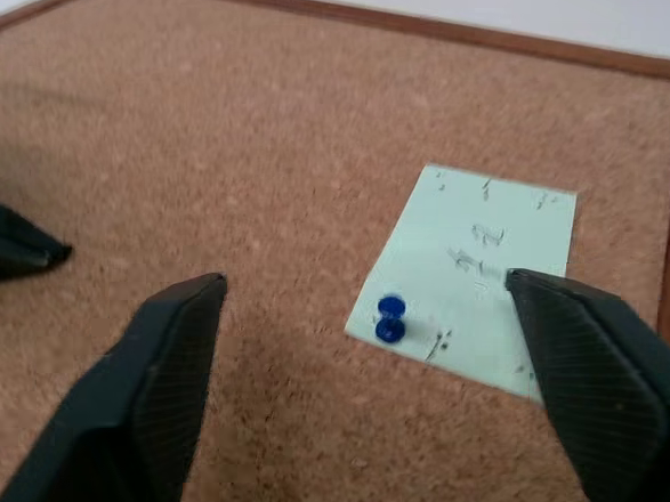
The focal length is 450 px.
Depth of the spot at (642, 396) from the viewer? 6.2 cm
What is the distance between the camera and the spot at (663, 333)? 11.0 cm
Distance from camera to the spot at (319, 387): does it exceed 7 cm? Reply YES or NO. YES
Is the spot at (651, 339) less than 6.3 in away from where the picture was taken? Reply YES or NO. YES
